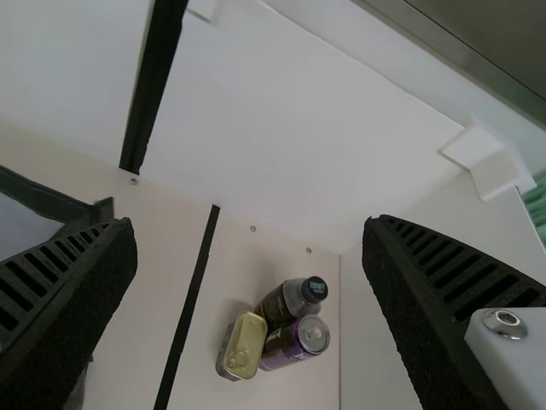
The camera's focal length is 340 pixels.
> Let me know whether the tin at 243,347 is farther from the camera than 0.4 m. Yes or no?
Yes
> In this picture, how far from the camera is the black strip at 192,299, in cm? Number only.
57.7
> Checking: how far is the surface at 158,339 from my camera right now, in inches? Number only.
20.4
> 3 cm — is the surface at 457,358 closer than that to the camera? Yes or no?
No
